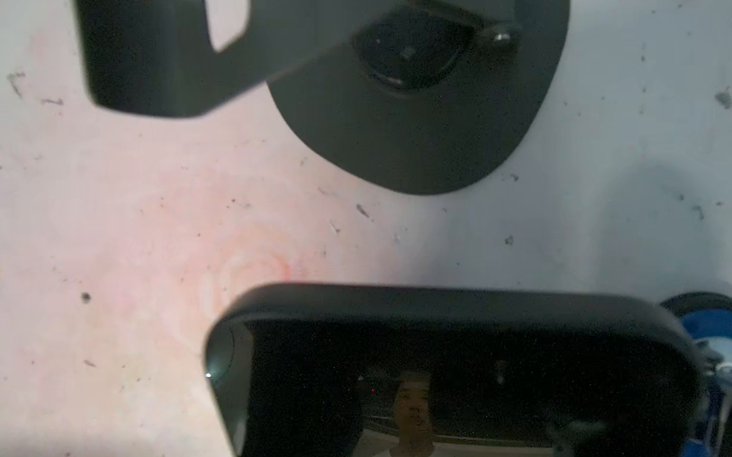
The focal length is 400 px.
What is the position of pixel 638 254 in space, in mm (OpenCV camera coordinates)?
(79, 7, 104)

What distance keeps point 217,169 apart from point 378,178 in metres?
0.05

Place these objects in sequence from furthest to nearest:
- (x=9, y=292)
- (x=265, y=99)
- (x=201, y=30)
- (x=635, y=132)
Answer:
1. (x=9, y=292)
2. (x=265, y=99)
3. (x=635, y=132)
4. (x=201, y=30)

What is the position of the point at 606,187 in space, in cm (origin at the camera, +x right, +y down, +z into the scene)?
(6.9, -1.1, 10.6)

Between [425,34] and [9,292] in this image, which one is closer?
[425,34]

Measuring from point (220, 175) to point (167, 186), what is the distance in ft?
0.06

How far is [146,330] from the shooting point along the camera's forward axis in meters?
0.14

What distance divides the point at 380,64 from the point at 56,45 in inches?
3.85

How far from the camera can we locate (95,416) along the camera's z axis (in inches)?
5.69

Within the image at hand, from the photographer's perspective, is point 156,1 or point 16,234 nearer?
point 156,1

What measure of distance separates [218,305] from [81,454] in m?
0.07

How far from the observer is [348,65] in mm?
121

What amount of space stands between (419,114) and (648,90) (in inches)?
2.52

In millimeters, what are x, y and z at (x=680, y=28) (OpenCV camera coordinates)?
(86, -51, 101)

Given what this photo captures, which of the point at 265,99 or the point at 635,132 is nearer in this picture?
the point at 635,132

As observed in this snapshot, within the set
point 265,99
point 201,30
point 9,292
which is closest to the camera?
point 201,30

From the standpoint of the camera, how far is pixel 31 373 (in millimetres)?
149

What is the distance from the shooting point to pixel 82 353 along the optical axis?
0.475 ft

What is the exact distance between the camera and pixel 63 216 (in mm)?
145

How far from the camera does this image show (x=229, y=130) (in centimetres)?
13.1

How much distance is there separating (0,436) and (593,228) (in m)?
0.20

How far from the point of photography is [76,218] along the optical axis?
0.471 ft

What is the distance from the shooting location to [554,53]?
10.8 cm
